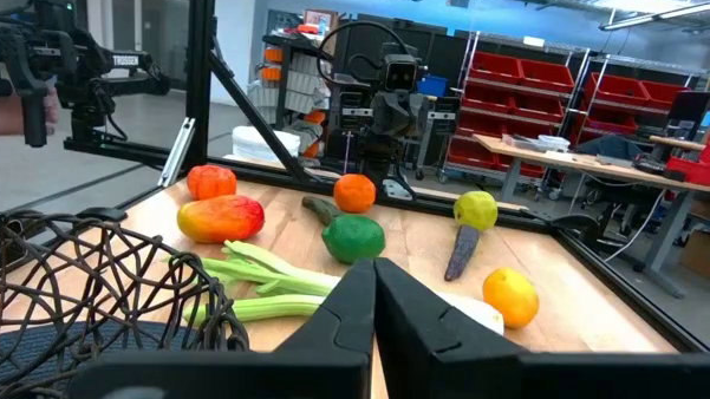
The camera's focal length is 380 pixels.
Prompt: Distance check: which is farther from the gripper's fingertips, the celery stalk at (291, 305) or the orange at (509, 292)? Return JSON.
Response: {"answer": "orange"}

Prompt: Horizontal direction for moving the green fruit at (353, 234) to the orange at (509, 292)? (left/right)
Return JSON.
Response: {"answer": "right"}

Prompt: Which way does the celery stalk at (291, 305) have to go in the picture to reach the green fruit at (353, 234)? Up or down? Return JSON.
Response: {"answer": "up"}

